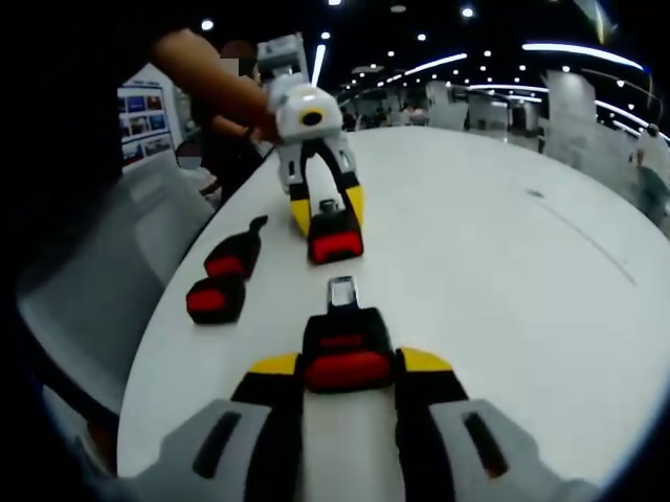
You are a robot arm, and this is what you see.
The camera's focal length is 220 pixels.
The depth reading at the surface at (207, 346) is 143 mm.
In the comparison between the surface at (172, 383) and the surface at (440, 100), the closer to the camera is the surface at (172, 383).
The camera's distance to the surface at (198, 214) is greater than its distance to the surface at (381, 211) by 88 mm.
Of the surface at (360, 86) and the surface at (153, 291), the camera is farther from the surface at (360, 86).
